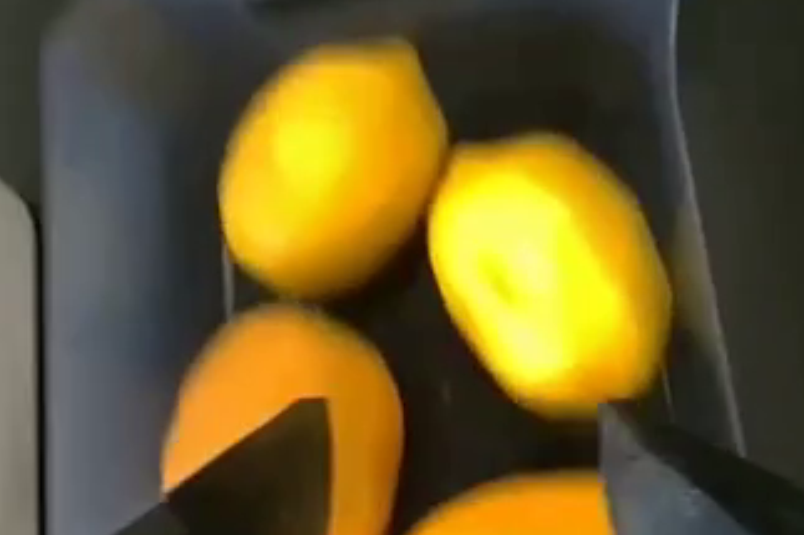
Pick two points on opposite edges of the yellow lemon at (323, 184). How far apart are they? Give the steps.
True span ≈ 6.8 cm
Opposite edges: (284, 292), (376, 43)
Span in the image = √((376 − 284)² + (292 − 43)²) = 265 px
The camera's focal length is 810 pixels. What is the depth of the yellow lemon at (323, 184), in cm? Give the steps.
Depth = focal length × true span ÷ span in the image = 810 × 6.8 ÷ 265 = 20.8 cm
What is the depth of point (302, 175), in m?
0.19
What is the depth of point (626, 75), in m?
0.23
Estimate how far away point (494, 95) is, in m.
0.23
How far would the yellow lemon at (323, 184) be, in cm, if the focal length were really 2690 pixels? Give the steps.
Depth = focal length × true span ÷ span in the image = 2690 × 6.8 ÷ 265 = 69.0 cm
